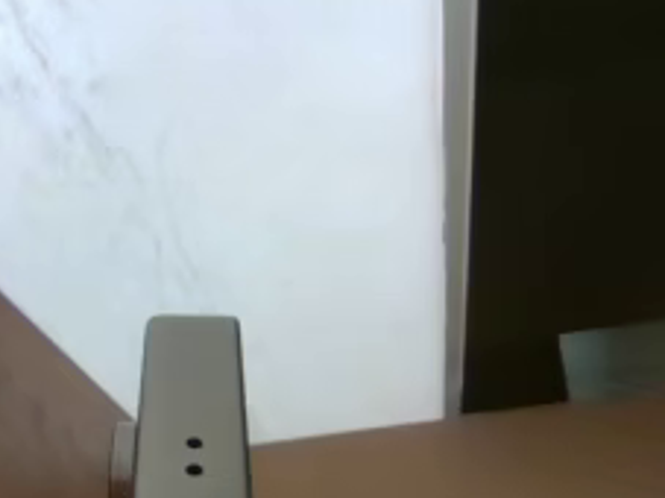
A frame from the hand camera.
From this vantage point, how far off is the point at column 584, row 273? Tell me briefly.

It's about 48 in away.

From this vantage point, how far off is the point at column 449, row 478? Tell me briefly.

It's about 46 in away.

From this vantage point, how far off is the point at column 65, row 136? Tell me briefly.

It's about 23 in away.

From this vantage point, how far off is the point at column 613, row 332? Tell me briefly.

It's about 48 in away.

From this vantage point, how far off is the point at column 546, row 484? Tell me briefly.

It's about 45 in away.

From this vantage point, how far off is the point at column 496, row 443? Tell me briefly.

It's about 46 in away.

